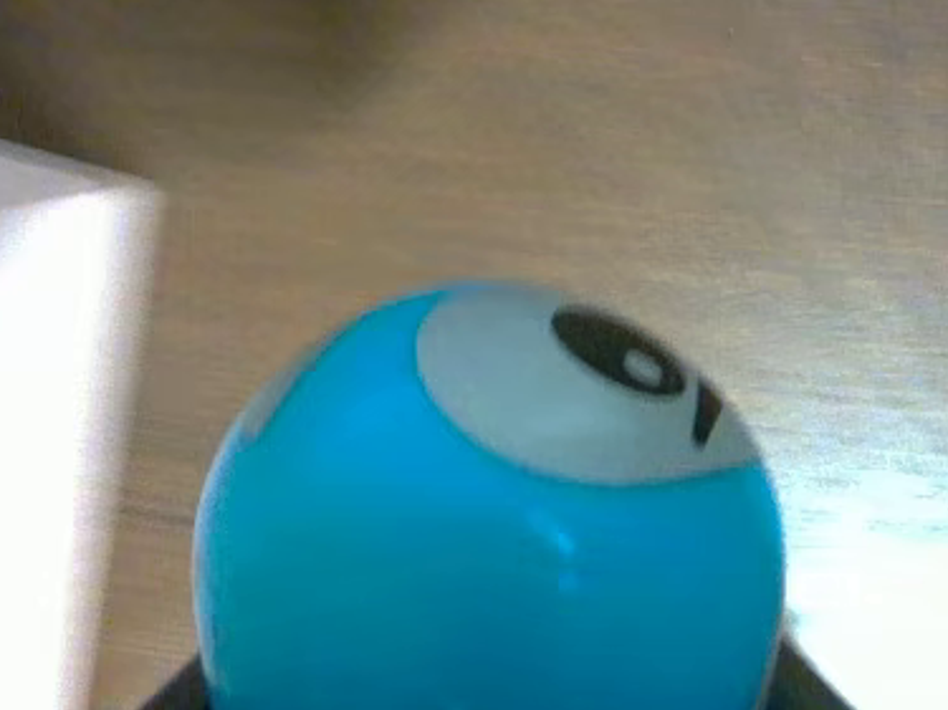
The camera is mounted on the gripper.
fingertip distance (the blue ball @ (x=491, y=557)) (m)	0.036
